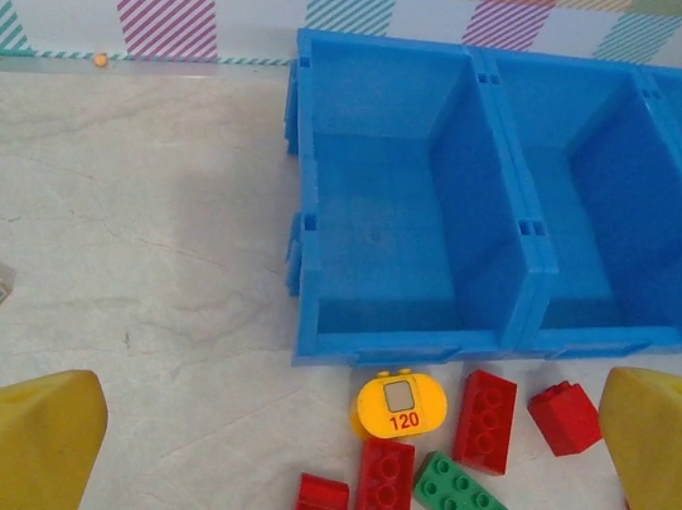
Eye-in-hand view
Input: For someone being photographed and looking back at this camera, is the red lego near (489, 396) on their right or left?
Output: Left
Input: Swiping the red lego near (489, 396) toward the gripper: left or right, from the camera's view?
Output: Left
